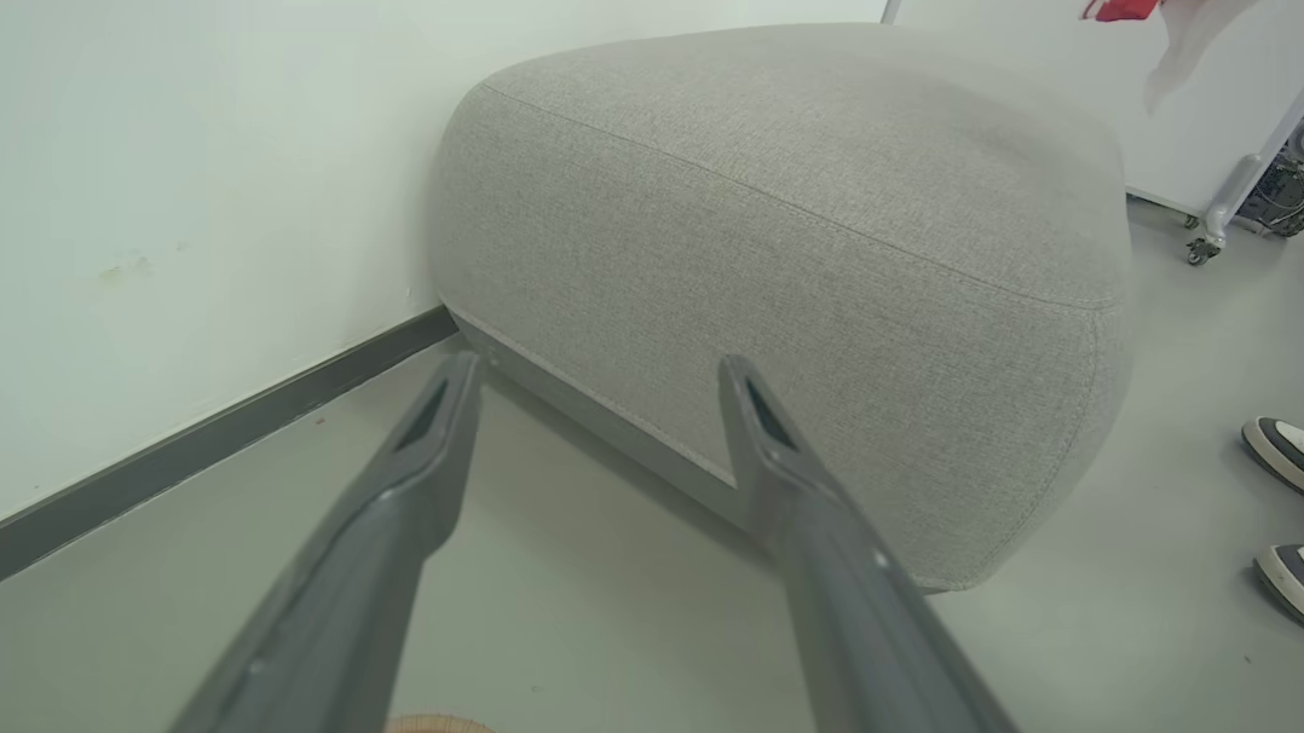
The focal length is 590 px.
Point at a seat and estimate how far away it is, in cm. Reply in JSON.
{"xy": [786, 191], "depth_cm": 37.6}
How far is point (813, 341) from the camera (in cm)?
36.8
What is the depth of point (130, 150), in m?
0.376
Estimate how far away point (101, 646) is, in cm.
40.0
